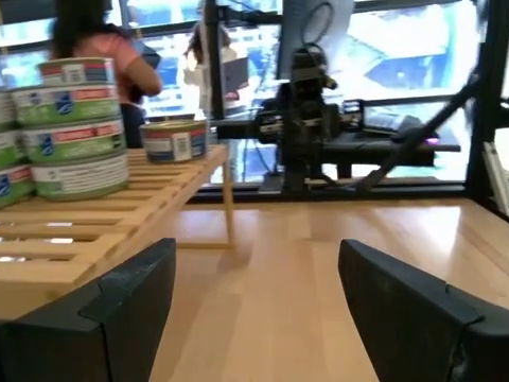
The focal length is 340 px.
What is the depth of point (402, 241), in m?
0.507
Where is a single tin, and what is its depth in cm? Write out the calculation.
Position in the image: (174, 140)
Endpoints: (143, 143), (205, 138)
Apparent size = √((205 - 143)² + (143 - 138)²) = 62 px
Actual size ≈ 7.6 cm
Distance = focal length · actual size / apparent size = 340 · 7.6 / 62 = 41.7 cm
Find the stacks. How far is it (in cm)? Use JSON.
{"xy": [76, 126], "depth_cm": 27.9}
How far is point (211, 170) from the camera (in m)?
0.425
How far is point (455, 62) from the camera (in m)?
2.957
